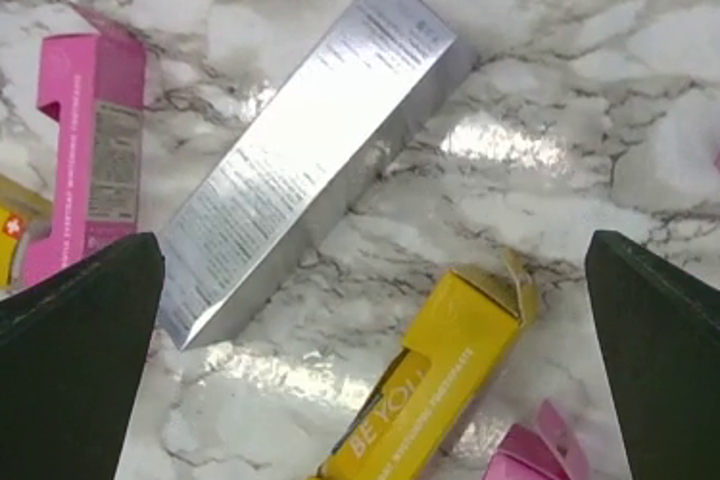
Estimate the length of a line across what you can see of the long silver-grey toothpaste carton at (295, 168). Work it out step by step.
Physical size ≈ 5.3 cm
Edge pixels: (248, 127), (345, 212)
Size in the image = √((345 − 248)² + (212 − 127)²) = 129 px
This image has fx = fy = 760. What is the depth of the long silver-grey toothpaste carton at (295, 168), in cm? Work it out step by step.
Depth = focal length × physical size / size in the image = 760 × 5.3 / 129 = 31.2 cm
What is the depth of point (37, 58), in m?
0.393
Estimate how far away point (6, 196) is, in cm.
36.1
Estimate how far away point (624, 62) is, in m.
0.294
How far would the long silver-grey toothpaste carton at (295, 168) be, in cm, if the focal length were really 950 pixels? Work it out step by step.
Depth = focal length × physical size / size in the image = 950 × 5.3 / 129 = 39.0 cm
